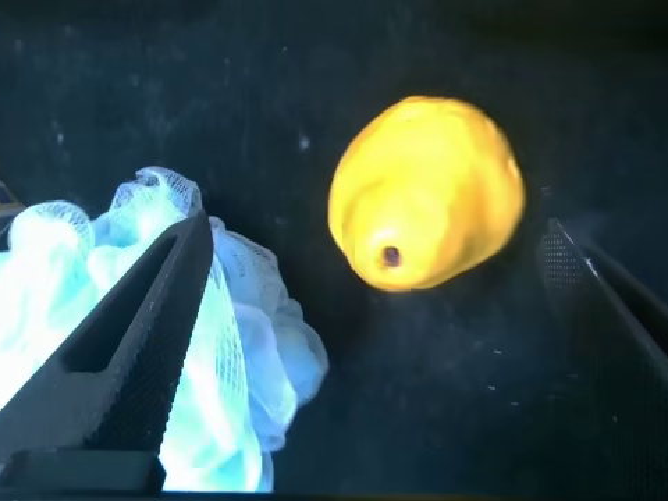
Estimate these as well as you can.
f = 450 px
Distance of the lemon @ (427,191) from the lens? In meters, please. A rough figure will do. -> Around 0.13 m
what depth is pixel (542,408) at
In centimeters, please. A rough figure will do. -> Around 21 cm
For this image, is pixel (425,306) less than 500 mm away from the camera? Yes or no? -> Yes
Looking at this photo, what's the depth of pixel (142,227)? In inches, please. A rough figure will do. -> Around 6 in
